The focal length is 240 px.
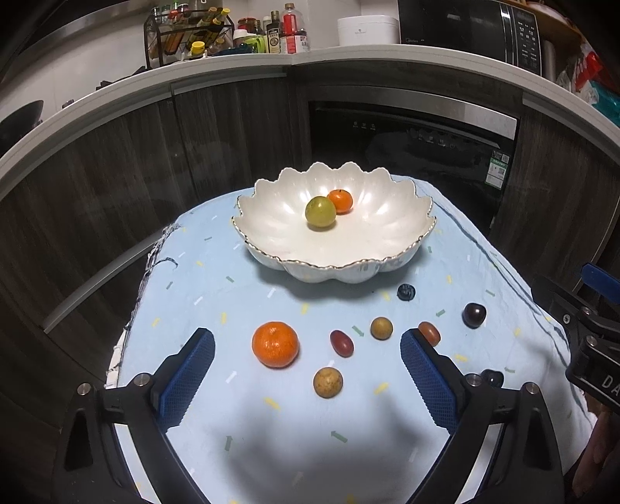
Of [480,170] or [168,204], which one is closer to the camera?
[480,170]

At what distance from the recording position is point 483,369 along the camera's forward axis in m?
0.18

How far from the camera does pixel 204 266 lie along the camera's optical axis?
1.090ft

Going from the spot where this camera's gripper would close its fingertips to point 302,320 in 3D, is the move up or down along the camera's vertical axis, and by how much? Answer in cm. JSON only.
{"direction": "down", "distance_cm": 2.6}

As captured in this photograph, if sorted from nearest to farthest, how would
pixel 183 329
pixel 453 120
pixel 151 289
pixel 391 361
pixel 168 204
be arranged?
pixel 391 361 → pixel 183 329 → pixel 151 289 → pixel 453 120 → pixel 168 204

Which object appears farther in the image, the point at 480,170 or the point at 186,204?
the point at 186,204

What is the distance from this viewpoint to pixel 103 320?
460 millimetres

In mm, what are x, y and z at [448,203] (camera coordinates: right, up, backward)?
(292, 124, -409)

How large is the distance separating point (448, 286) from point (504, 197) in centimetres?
34.6

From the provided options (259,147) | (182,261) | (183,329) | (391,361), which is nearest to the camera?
(391,361)

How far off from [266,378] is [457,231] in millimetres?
370

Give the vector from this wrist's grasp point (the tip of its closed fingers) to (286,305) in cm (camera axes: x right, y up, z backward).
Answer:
(-2.1, -1.3, -14.4)

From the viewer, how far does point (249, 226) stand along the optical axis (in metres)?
0.33

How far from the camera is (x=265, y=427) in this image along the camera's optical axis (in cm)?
17.0

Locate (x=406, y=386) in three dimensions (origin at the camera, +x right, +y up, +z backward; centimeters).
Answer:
(9.5, -11.4, -18.7)

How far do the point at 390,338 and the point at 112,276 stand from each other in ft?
2.01

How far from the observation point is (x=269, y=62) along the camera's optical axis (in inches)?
18.54

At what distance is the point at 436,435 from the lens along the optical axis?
144 mm

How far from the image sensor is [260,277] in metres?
0.31

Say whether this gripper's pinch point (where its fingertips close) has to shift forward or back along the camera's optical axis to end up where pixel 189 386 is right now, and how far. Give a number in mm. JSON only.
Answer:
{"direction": "back", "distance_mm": 53}

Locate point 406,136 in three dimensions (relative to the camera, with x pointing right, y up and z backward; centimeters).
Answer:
(25.0, 31.7, -49.0)

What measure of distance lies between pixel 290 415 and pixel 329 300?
0.14 m

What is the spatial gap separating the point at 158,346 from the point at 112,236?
1.226 ft

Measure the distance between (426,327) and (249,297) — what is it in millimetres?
206

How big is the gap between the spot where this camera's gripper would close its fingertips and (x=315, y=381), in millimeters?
88

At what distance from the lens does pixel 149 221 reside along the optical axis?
488 millimetres

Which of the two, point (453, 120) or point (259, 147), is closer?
point (453, 120)
